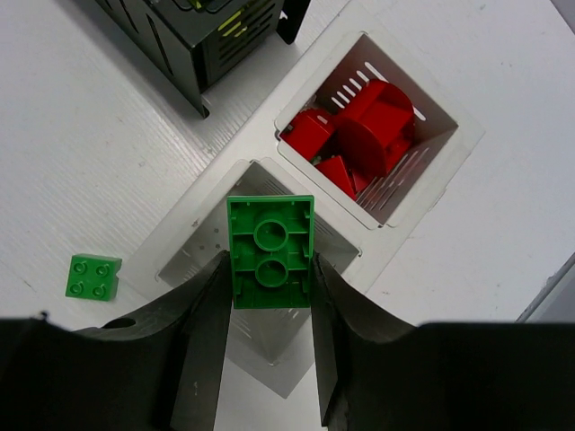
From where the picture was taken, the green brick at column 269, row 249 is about 13.9 centimeters away.
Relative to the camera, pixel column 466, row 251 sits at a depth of 34.5 centimeters.
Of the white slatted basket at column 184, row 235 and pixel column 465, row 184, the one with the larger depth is pixel column 465, row 184.
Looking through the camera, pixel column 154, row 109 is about 29.2 centimeters away.
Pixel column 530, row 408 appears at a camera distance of 2.9 centimeters.
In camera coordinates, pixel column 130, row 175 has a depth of 28.9 centimeters.
